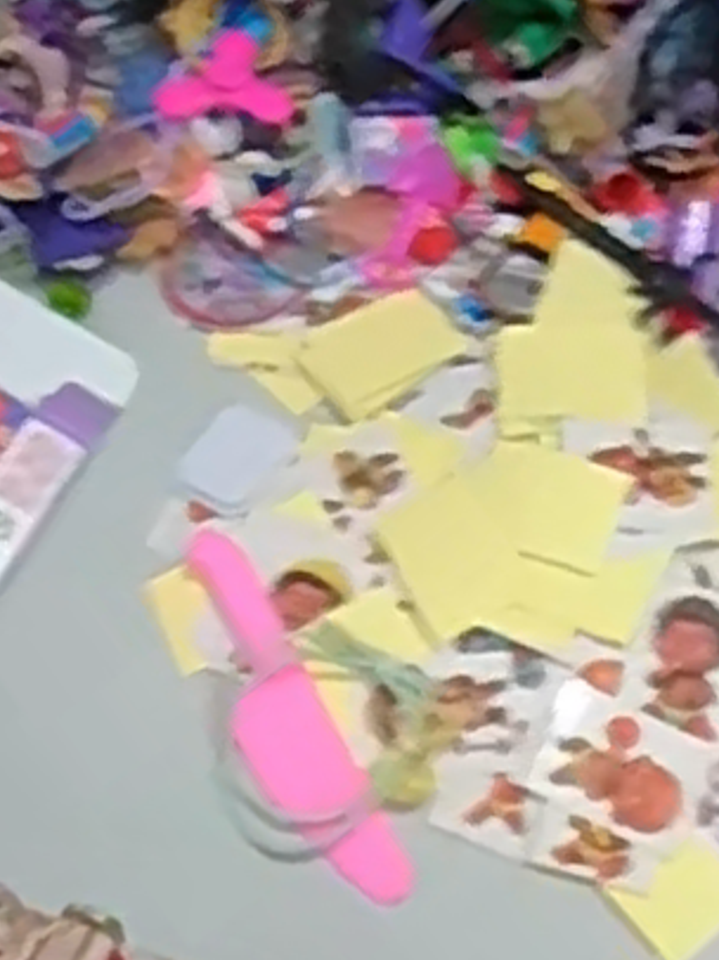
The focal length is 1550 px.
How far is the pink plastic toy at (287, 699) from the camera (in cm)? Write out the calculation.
Edge pixels: (190, 540), (390, 906)
True span ~ 10.5 cm
Span in pixels = sqrt((390 - 190)**2 + (906 - 540)**2) = 417 px
Distance from the camera = focal length * true span / span in pixels = 1550 * 10.5 / 417 = 39.0 cm
